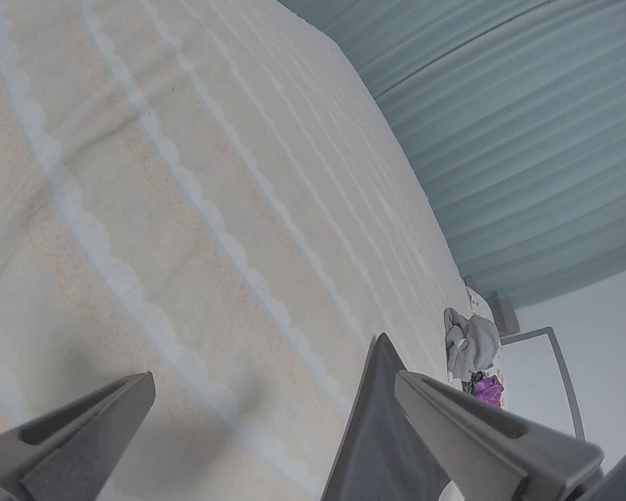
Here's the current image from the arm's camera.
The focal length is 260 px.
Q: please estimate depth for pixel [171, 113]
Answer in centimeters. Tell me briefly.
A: Roughly 16.6 centimetres from the viewpoint.
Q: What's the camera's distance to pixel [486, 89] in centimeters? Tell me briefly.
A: Roughly 117.7 centimetres.
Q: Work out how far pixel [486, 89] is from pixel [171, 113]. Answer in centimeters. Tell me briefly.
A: approx 165.2 centimetres
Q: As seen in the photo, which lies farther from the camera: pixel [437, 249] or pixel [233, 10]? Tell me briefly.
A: Farther: pixel [437, 249]
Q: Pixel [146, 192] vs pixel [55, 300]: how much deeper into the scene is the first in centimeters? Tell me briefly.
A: By about 5.4 centimetres.
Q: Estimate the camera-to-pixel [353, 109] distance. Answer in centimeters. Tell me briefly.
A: 66.1 centimetres from the camera.
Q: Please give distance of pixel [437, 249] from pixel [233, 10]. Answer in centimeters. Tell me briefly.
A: Best guess: 91.3 centimetres.
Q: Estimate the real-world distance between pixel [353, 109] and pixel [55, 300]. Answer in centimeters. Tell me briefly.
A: roughly 74.0 centimetres
